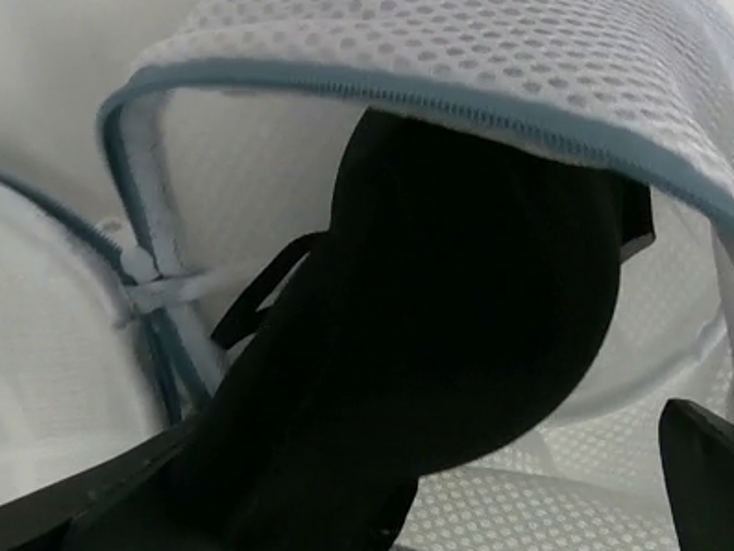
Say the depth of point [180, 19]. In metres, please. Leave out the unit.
0.217
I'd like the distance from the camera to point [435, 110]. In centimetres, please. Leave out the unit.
9.9
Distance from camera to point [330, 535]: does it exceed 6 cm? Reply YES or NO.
YES.
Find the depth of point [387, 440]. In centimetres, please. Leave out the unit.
12.9
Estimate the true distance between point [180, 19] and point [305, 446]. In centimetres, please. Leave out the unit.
14.2
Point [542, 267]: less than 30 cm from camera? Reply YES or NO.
YES.
